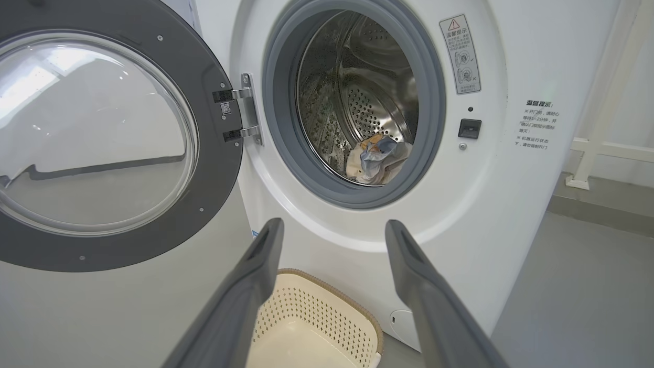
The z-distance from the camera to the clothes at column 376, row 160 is 519 millimetres.
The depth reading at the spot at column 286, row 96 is 484 millimetres.
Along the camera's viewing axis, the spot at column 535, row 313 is 558 millimetres out.
